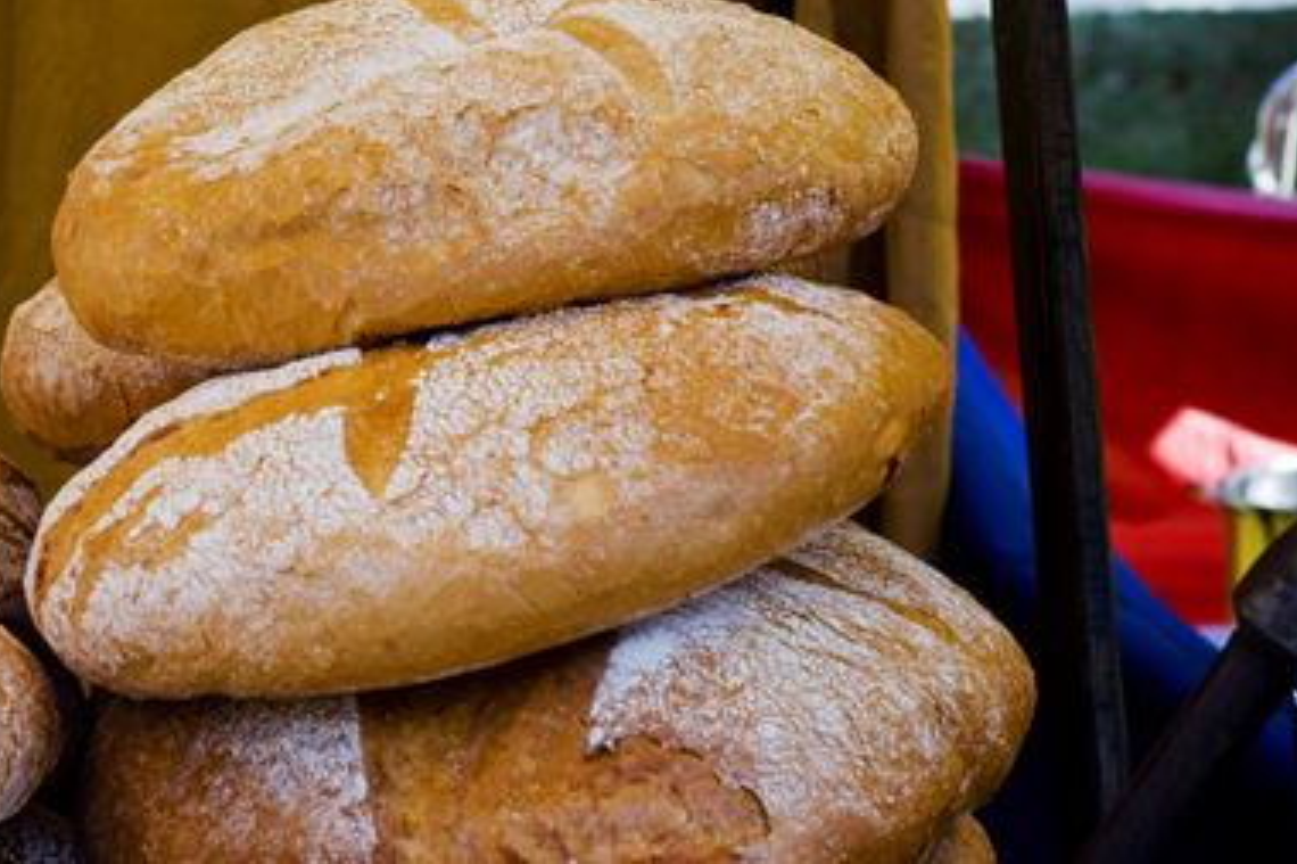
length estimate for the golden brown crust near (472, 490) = 1.1 ft.
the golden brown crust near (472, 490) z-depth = 4.5 ft.
